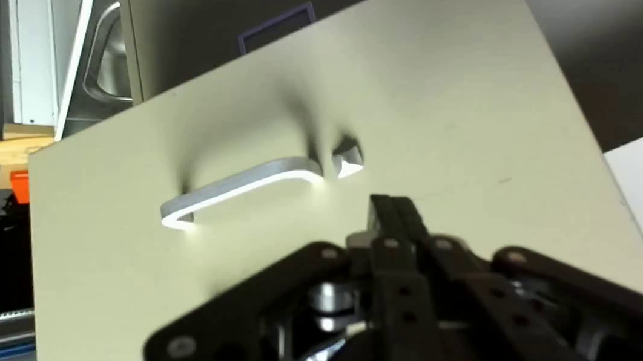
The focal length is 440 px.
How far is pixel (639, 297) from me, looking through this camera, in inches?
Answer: 4.2 in
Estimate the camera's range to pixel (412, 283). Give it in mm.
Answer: 101 mm
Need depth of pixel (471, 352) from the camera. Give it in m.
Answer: 0.089 m
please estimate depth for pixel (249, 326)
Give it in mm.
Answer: 91 mm
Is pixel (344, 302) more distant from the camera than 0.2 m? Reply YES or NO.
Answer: NO
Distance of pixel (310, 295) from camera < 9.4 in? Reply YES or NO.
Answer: YES
